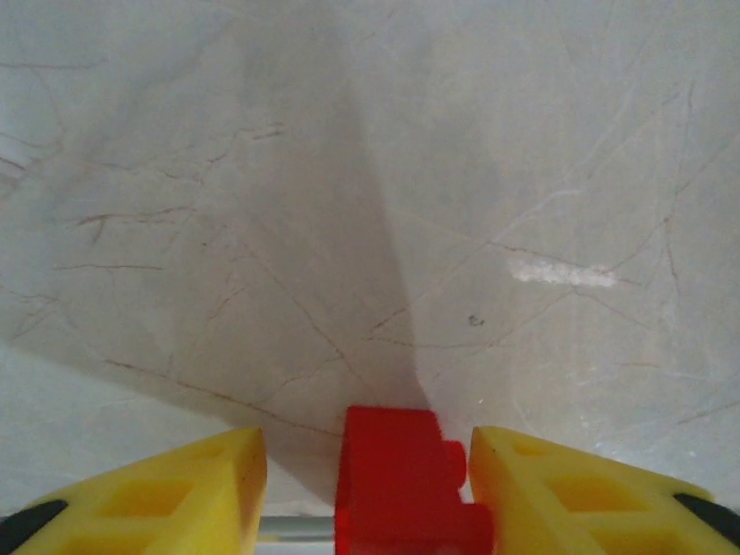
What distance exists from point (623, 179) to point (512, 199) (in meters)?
0.020

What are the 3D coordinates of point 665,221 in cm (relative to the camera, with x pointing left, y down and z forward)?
(-5.6, -1.1, 8.4)

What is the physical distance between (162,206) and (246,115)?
0.070 ft

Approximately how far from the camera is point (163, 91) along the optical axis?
7.0 cm

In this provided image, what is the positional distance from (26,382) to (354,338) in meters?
0.065

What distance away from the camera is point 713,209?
0.084 m

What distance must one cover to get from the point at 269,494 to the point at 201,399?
0.030m

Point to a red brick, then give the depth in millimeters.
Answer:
(399, 486), 75 millimeters

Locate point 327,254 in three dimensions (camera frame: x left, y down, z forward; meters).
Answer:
(0.006, -0.004, 0.082)

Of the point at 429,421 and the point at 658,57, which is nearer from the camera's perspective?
the point at 658,57

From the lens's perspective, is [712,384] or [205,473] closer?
[205,473]

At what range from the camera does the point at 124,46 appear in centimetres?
6.7

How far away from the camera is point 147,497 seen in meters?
0.070

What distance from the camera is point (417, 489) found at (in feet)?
0.245

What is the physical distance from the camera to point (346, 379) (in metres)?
0.093

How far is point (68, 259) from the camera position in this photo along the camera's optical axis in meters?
0.079

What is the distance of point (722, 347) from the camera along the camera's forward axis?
0.313 feet
